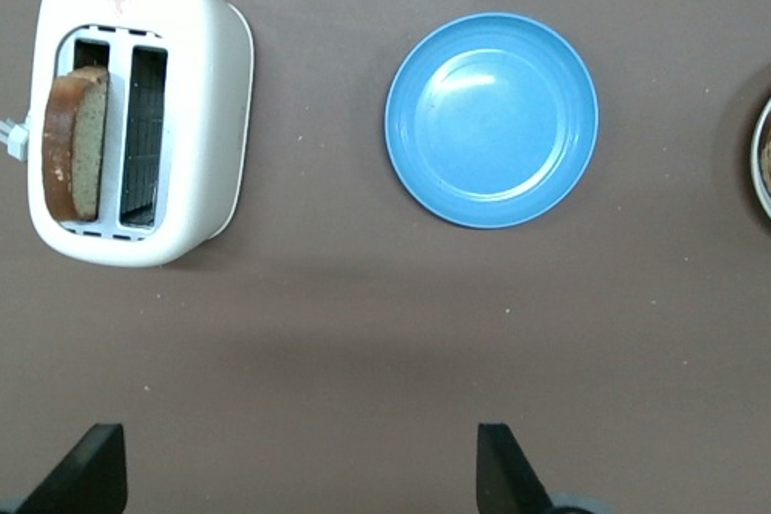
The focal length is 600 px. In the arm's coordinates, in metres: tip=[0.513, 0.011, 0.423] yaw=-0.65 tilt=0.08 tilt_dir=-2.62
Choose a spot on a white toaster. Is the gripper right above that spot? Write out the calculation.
White toaster: pixel (196, 113)
Where the gripper would land: (345, 201)
Gap right in the image ≈ -0.099 m
Gap up in the image ≈ 0.088 m
Image right, in the arm's axes = (cos(yaw), sin(yaw)) = (cos(-0.65), sin(-0.65)) = (0.796, -0.605)
Image up, in the arm's axes = (-sin(yaw), cos(yaw)) = (0.605, 0.796)
Move = gap right * image right + gap up * image up = -0.099 * (0.796, -0.605) + 0.088 * (0.605, 0.796) = (-0.026, 0.130) m
Target = tip + move = (0.513, 0.011) + (-0.026, 0.130) = (0.487, 0.141) m
Length of the move = sqrt((-0.026)^2 + 0.130^2) = 0.133 m
Lined up (within 0.02 m)? 0.133 >= 0.02, so no
